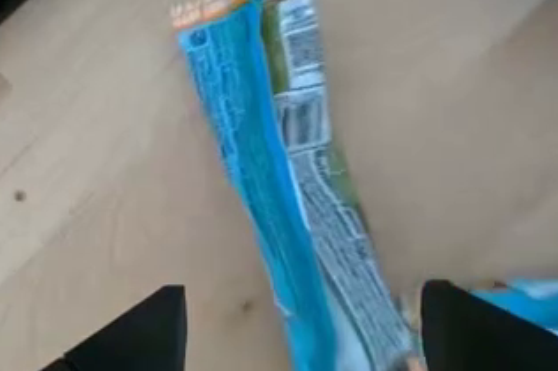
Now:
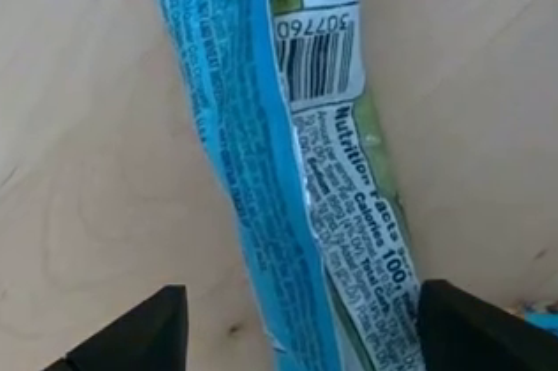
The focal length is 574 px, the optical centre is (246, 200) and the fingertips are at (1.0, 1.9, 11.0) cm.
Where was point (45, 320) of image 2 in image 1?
[107, 294]
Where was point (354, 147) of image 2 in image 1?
[327, 176]
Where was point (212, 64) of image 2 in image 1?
[234, 126]
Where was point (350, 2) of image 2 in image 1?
[319, 84]
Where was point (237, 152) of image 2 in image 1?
[253, 180]
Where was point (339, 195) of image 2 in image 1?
[321, 205]
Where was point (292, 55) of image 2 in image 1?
[285, 117]
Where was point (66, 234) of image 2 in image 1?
[127, 235]
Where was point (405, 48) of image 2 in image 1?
[358, 114]
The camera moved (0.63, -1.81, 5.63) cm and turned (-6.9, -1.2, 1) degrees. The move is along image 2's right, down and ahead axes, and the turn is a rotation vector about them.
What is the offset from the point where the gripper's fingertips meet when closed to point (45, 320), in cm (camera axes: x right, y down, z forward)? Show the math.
Match in image 1: (107, 294)
Lens distortion: small
Without the rotation = (107, 294) rotated by (6.9, 1.2, -1) degrees = (122, 226)
Shift in y = 226 - 320 = -94 px
Pixels from centre = 226 - 200 = 26 px
Depth = (focal length * move down - pixels from centre * move ahead) / shift = (574 * (-1.81) - 26 * 5.63) / (-94) = (-1038.94 - 146.38) / (-94) = -1185.32 / (-94) = 12.6 cm
Right of the camera = (x - centre x) * depth / focal length = (45 - 246) * 12.6 / 574 = -4.4 cm
Down from the camera = (y - centre y) * depth / focal length = (320 - 200) * 12.6 / 574 = 2.6 cm
Offset = (right, down, depth) - fingertips = (-4.4, 2.6, 12.6) - (1.0, 1.9, 11.0) = (-5.4, 0.7, 1.6) cm
If I closed now, would that point be between the fingertips? no
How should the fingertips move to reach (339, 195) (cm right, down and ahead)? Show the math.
Match in image 1: (321, 205)
Lens distortion: small
Without the rotation = (321, 205) rotated by (6.9, 1.2, -1) degrees = (333, 134)
Shift in y = 134 - 195 = -61 px
Pixels from centre = 134 - 200 = -66 px
Depth = (focal length * move down - pixels from centre * move ahead) / shift = (574 * (-1.81) - (-66) * 5.63) / (-61) = (-1038.94 - (-371.58)) / (-61) = -667.36 / (-61) = 10.9 cm
Right of the camera = (x - centre x) * depth / focal length = (339 - 246) * 10.9 / 574 = 1.8 cm
Down from the camera = (y - centre y) * depth / focal length = (195 - 200) * 10.9 / 574 = -0.1 cm
Offset = (right, down, depth) - fingertips = (1.8, -0.1, 10.9) - (1.0, 1.9, 11.0) = (0.8, -2.0, -0.1) cm
If I closed now, would that point be between the fingertips? no
